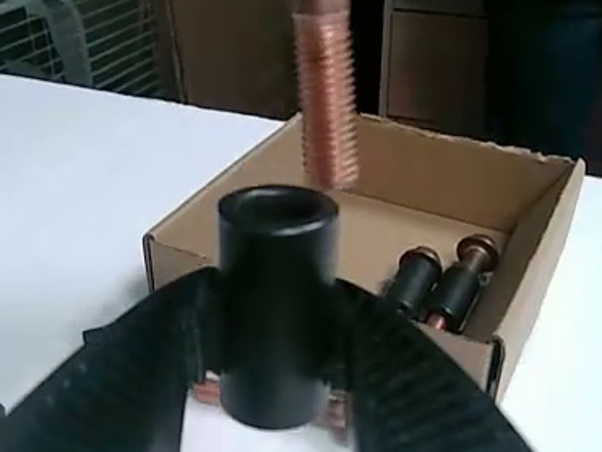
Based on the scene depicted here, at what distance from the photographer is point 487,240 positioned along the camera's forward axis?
0.36 m

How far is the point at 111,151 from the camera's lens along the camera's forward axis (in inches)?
19.50

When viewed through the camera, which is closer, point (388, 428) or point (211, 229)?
point (388, 428)

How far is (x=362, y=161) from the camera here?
1.378ft

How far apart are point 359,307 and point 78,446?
0.177 ft

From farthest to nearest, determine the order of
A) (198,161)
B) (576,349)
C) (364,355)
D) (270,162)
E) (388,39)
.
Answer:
(388,39) > (198,161) > (270,162) > (576,349) > (364,355)

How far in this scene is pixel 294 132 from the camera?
40.0 cm

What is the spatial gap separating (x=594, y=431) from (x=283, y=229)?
0.22 m

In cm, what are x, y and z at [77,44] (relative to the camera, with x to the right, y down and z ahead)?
(-34.1, -27.7, 110.3)

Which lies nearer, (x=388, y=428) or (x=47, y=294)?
(x=388, y=428)

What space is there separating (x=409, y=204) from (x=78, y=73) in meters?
0.85

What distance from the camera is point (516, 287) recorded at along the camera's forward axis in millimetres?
283

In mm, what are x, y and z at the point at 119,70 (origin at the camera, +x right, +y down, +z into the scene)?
(-308, -264, 1229)

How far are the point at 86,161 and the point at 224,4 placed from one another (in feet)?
2.49

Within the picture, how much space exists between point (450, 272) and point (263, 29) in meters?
1.03

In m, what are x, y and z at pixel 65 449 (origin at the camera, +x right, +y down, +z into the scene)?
(-0.028, 0.027, 0.089)

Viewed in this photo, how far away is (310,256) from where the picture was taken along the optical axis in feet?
0.40

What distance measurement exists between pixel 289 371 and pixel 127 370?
3.4cm

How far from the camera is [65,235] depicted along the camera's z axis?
1.336 feet

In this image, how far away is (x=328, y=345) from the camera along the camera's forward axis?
132 millimetres

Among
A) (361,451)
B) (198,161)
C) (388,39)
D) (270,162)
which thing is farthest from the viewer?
(388,39)

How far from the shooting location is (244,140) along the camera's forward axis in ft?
1.66

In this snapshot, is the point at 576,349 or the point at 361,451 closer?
the point at 361,451
